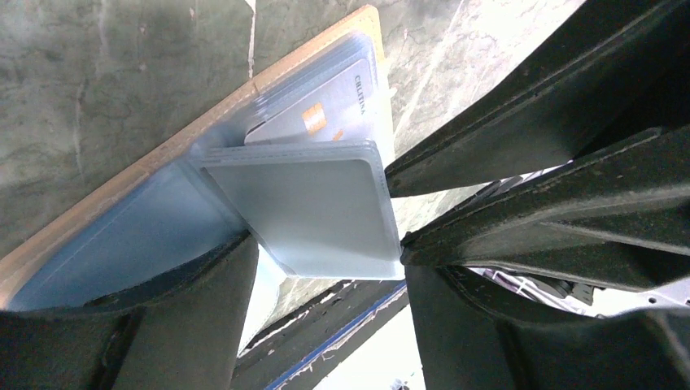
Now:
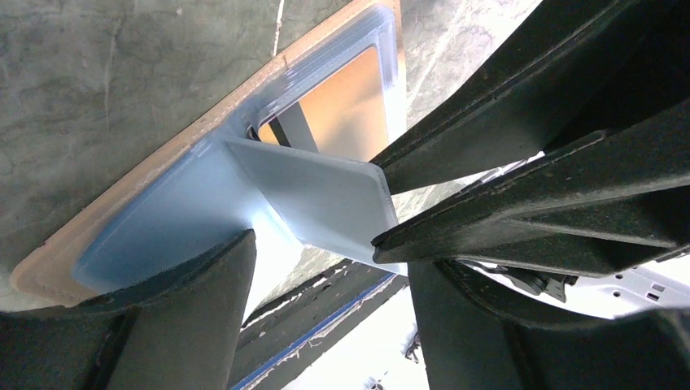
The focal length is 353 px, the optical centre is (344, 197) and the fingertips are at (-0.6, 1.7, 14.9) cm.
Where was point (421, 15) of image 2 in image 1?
[410, 30]
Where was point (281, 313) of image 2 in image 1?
[290, 330]
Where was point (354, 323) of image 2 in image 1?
[369, 333]
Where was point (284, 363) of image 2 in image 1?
[297, 377]
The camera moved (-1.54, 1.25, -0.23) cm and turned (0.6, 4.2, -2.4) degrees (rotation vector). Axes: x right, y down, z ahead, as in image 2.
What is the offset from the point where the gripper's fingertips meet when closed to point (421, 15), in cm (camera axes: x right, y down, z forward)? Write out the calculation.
In image 1: (410, 30)
Lens distortion: small
Corrected for the turn = (410, 30) rotated by (-0.6, -4.2, 2.4) degrees = (390, 39)
Parallax in x = 390 − 421 = -31 px
Pixels from centre = 390 − 344 = 46 px
Depth = (focal length × move right − pixels from centre × move ahead) ÷ parallax = (353 × (-1.54) − 46 × (-0.23)) ÷ (-31) = (-543.62 − (-10.58)) ÷ (-31) = -533.04 ÷ (-31) = 17.2 cm
Right of the camera = (x − centre x) × depth ÷ focal length = (421 − 344) × 17.2 ÷ 353 = 3.8 cm
Down from the camera = (y − centre y) × depth ÷ focal length = (15 − 197) × 17.2 ÷ 353 = -8.9 cm
From the fingertips = (right, down, depth) − fingertips = (3.8, -8.9, 17.2) − (-0.6, 1.7, 14.9) = (4.4, -10.6, 2.3) cm
Is that point where the fingertips would close? no
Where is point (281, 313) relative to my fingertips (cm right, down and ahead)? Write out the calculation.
In image 1: (290, 330)
Lens distortion: small
Corrected for the turn = (290, 330) rotated by (-0.6, -4.2, 2.4) degrees = (257, 333)
Parallax in x = 257 − 281 = -24 px
Pixels from centre = 257 − 344 = -87 px
Depth = (focal length × move right − pixels from centre × move ahead) ÷ parallax = (353 × (-1.54) − (-87) × (-0.23)) ÷ (-24) = (-543.62 − 20.01) ÷ (-24) = -563.63 ÷ (-24) = 23.5 cm
Right of the camera = (x − centre x) × depth ÷ focal length = (281 − 344) × 23.5 ÷ 353 = -4.2 cm
Down from the camera = (y − centre y) × depth ÷ focal length = (313 − 197) × 23.5 ÷ 353 = 7.7 cm
From the fingertips = (right, down, depth) − fingertips = (-4.2, 7.7, 23.5) − (-0.6, 1.7, 14.9) = (-3.6, 6.0, 8.6) cm
Is that point where the fingertips would close? no
